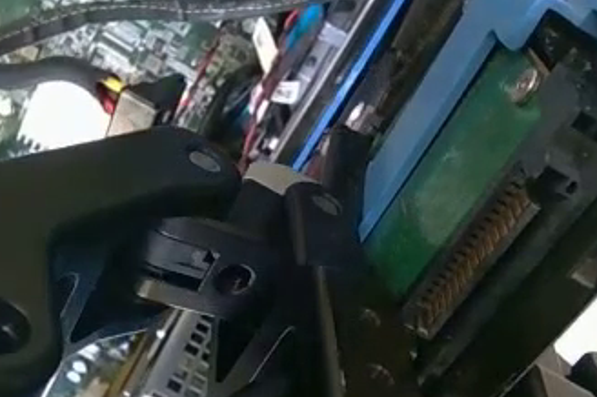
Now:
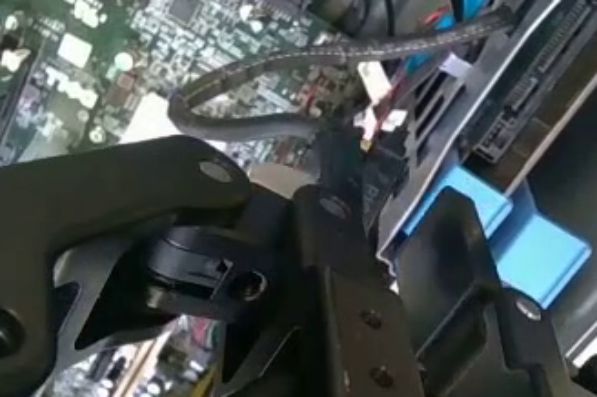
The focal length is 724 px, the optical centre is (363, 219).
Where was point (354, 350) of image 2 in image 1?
on the gripper
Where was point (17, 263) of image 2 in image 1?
on the gripper
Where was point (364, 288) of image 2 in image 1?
on the gripper
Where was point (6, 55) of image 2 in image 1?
out of view
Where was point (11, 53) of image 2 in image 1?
out of view
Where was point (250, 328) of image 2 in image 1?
on the gripper
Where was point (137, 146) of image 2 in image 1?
on the gripper
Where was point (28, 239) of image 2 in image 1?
on the gripper
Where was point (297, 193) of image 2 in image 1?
on the gripper
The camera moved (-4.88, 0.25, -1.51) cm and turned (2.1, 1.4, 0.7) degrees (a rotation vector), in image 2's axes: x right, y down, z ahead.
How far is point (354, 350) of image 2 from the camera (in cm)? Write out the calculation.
Match in image 1: it moves with the camera, so can't triangulate
Estimated depth ≈ 8.6 cm
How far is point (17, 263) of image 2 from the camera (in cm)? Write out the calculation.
Match in image 1: it moves with the camera, so can't triangulate
Estimated depth ≈ 7.6 cm
